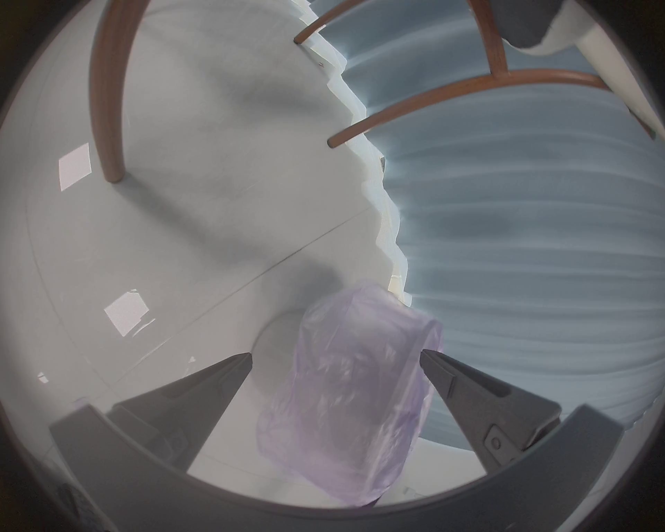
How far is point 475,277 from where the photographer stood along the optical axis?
54.2 centimetres

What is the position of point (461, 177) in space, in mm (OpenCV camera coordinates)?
(344, -237, 387)

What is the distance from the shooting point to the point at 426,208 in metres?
0.567

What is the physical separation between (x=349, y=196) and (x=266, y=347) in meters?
0.407

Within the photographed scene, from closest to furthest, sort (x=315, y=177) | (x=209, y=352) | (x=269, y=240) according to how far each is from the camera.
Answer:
(x=209, y=352) < (x=269, y=240) < (x=315, y=177)

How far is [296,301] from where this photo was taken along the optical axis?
1.122ft

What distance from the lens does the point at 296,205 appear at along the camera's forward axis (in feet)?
1.095

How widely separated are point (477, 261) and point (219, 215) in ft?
2.442

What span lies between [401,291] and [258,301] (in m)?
0.635

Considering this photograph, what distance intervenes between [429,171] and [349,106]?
32.2 centimetres

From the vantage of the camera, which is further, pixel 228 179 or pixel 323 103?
pixel 323 103

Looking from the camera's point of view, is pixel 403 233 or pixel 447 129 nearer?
pixel 447 129

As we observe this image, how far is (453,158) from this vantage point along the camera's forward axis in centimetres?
39.5

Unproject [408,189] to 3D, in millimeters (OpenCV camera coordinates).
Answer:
(236, -237, 508)

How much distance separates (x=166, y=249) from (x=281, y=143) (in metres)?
0.268

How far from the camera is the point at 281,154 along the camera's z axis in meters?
0.300

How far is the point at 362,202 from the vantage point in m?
0.507

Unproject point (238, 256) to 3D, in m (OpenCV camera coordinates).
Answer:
(-0.142, -0.016, 0.255)

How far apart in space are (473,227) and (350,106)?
53.7 cm

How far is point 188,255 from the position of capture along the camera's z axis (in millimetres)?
200

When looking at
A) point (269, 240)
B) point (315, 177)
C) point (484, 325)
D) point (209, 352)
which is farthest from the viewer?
point (484, 325)

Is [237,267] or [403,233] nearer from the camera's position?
[237,267]

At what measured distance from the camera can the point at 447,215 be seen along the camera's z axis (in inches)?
20.40
